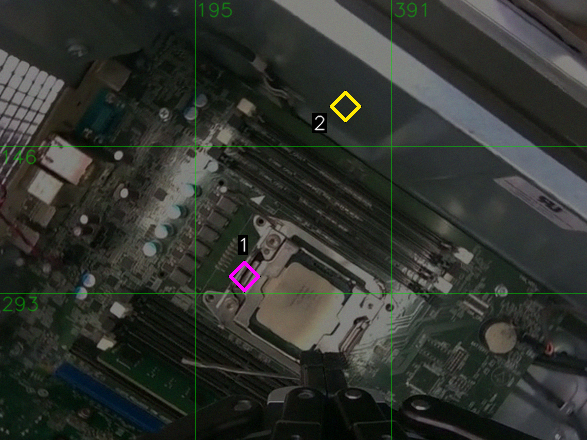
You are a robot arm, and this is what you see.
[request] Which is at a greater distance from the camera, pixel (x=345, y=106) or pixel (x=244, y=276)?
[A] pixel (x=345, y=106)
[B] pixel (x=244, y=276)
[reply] B
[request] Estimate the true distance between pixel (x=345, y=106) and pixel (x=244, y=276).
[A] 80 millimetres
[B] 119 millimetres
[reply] B
